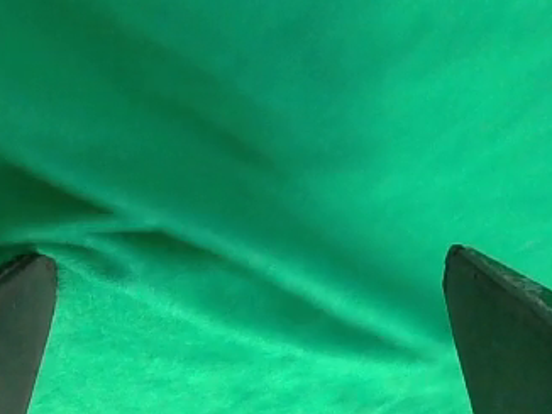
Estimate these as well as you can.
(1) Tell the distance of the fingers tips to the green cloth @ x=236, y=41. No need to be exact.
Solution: 49mm.
